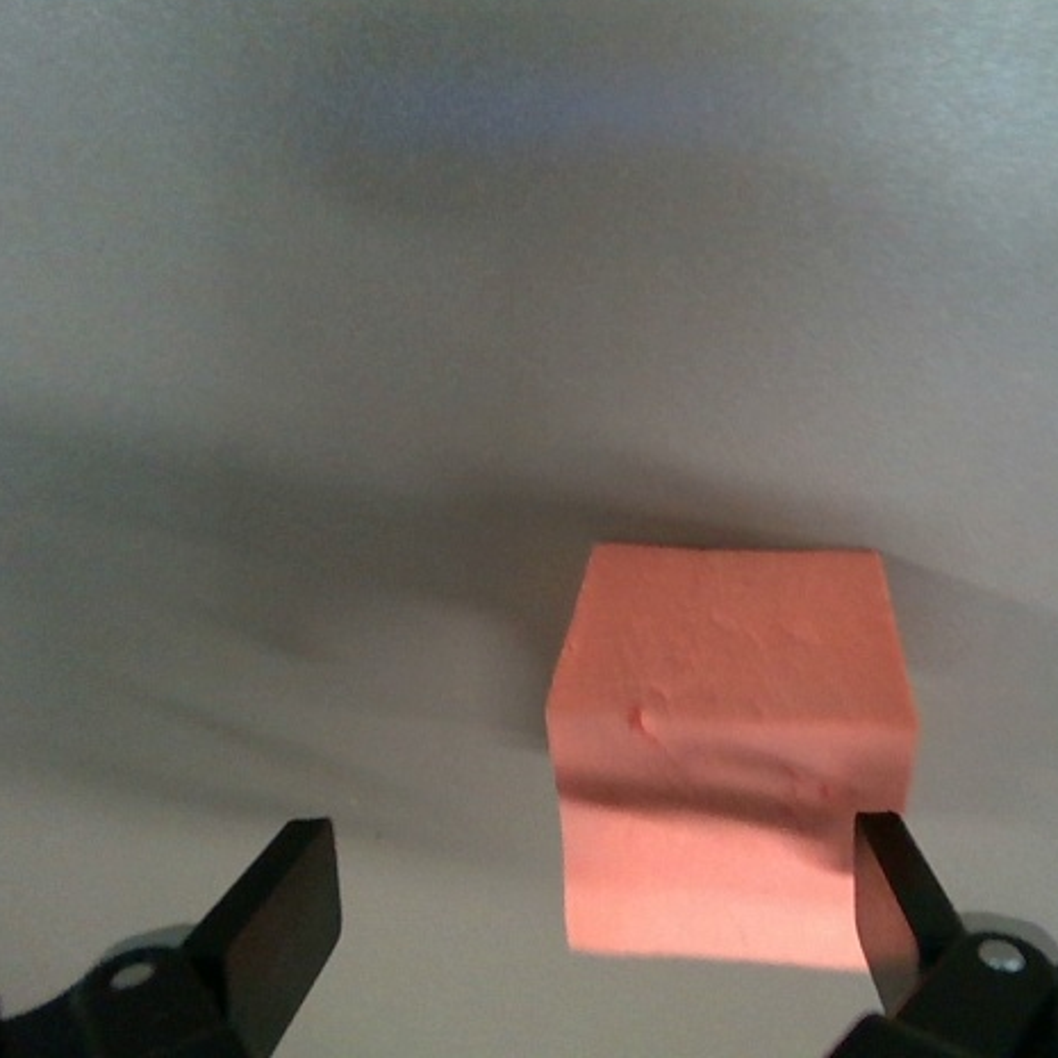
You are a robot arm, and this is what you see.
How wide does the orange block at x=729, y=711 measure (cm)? about 6.2 cm
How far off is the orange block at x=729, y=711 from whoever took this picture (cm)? about 15.0 cm
